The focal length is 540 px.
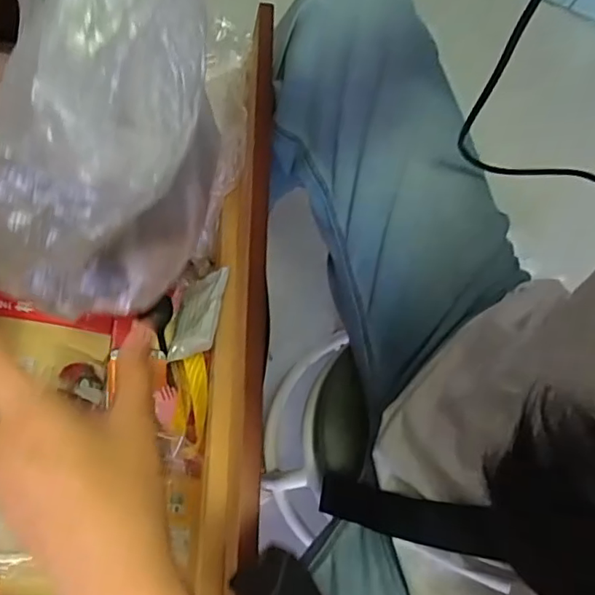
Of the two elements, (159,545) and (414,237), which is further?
(414,237)

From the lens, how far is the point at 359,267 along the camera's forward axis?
51.5cm

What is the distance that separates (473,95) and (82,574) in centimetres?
60.6

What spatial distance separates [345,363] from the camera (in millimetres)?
613

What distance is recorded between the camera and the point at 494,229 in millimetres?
525

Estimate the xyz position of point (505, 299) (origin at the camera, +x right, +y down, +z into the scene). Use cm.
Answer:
(16.8, 0.4, 49.3)

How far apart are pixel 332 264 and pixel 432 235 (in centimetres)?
9.8

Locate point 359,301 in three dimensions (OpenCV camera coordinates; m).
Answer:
(0.052, 0.005, 0.517)

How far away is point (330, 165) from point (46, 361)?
0.312 metres

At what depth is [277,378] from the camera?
80.7cm

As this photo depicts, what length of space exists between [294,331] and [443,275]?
33.3 centimetres

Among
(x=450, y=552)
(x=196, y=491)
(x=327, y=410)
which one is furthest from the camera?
(x=327, y=410)

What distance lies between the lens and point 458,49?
588mm

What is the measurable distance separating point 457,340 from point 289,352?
15.16 inches

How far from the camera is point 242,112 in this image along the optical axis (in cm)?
43.7

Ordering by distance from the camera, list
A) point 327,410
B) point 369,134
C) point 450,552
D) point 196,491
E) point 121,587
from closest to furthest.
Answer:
1. point 121,587
2. point 450,552
3. point 196,491
4. point 369,134
5. point 327,410

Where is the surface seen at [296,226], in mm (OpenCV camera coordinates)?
(-9, -101, 803)

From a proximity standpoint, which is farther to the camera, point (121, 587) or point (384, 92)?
point (384, 92)

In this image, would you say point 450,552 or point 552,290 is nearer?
point 450,552

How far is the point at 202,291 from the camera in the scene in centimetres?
45.7

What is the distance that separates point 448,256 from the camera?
0.520 m

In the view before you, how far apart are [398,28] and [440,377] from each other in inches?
11.19

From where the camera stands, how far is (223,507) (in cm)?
36.2
